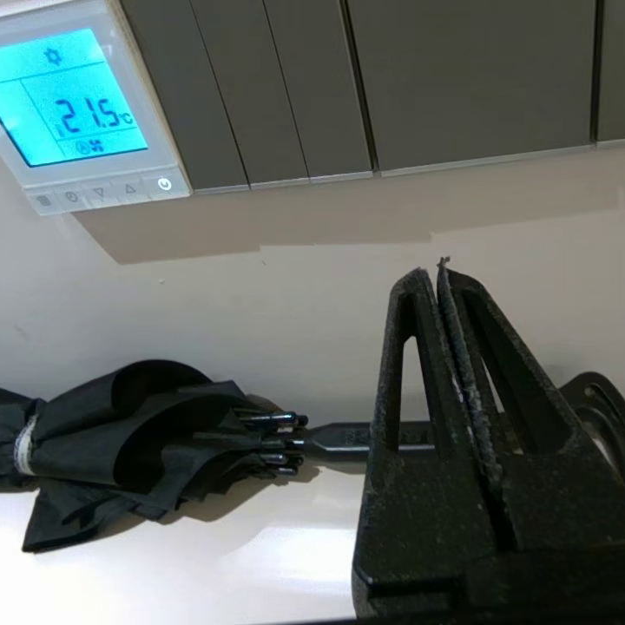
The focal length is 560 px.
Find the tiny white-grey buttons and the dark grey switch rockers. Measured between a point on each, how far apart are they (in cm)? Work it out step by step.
Tiny white-grey buttons: pixel (99, 193), depth ≈ 26.2 cm
Dark grey switch rockers: pixel (291, 88), depth ≈ 21.6 cm
Offset in the image plane ≈ 10.1 cm
Depth offset = 26.2 - 21.6 = 4.6 cm
Distance = sqrt(offset in the image plane^2 + depth offset^2) = sqrt(10.1^2 + 4.6^2) = 11.1 cm
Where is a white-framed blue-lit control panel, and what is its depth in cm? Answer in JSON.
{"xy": [55, 103], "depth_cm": 23.5}
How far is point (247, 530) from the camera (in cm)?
31.5
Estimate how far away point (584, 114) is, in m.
0.203
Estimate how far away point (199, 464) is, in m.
0.298
